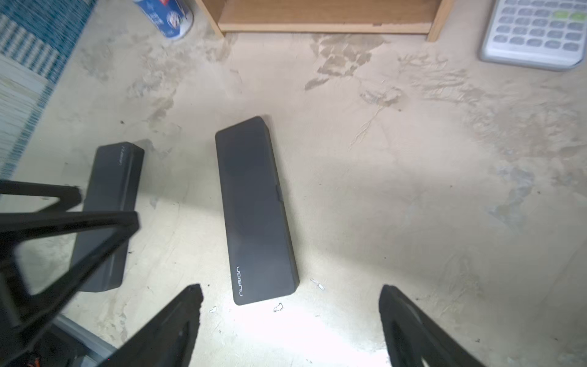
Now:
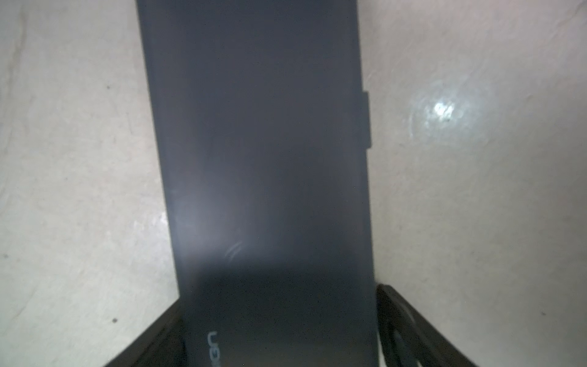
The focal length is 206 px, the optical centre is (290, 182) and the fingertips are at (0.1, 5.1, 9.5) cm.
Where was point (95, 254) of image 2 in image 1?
[203, 257]
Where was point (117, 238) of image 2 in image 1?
[211, 250]
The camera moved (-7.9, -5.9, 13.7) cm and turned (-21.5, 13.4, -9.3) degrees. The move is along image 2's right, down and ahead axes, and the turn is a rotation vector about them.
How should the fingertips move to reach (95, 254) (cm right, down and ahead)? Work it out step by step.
In image 1: (203, 257)
Lens distortion: small, but non-square pixels can throw off triangulation
Estimated depth ≈ 9.2 cm
Right of the camera ≈ -8.7 cm
Down from the camera ≈ 3.0 cm
From the fingertips = (right, down, depth) - fingertips = (-8.7, 3.0, 9.2) - (0.1, 5.1, 9.5) = (-8.8, -2.1, -0.3) cm
If I closed now, would that point be between the fingertips? no
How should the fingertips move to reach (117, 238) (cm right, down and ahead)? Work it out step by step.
In image 1: (211, 250)
Lens distortion: small, but non-square pixels can throw off triangulation
Estimated depth ≈ 9.1 cm
Right of the camera ≈ -7.7 cm
Down from the camera ≈ 2.3 cm
From the fingertips = (right, down, depth) - fingertips = (-7.7, 2.3, 9.1) - (0.1, 5.1, 9.5) = (-7.8, -2.8, -0.4) cm
If I closed now, would that point be between the fingertips? no
